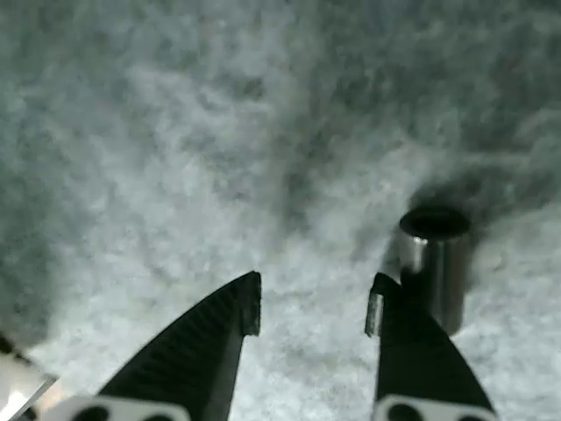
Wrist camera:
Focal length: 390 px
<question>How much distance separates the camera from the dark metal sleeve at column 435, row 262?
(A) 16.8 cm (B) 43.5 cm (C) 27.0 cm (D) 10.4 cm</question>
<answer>(D) 10.4 cm</answer>
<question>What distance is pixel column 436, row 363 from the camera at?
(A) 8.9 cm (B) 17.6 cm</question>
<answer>(A) 8.9 cm</answer>
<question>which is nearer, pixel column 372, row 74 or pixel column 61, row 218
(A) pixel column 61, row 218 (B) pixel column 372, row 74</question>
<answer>(B) pixel column 372, row 74</answer>
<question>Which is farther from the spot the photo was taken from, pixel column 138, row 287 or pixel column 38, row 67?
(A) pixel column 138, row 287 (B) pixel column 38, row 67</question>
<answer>(A) pixel column 138, row 287</answer>
